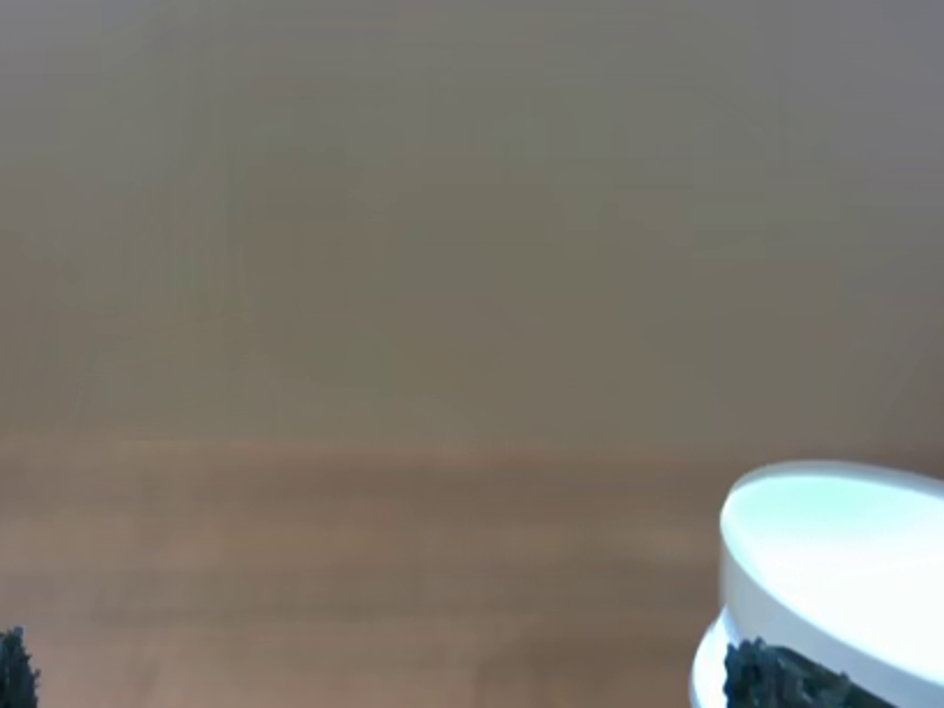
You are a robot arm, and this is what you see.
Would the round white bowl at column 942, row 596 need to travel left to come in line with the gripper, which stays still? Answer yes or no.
Yes
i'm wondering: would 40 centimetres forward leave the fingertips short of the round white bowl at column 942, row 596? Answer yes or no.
No
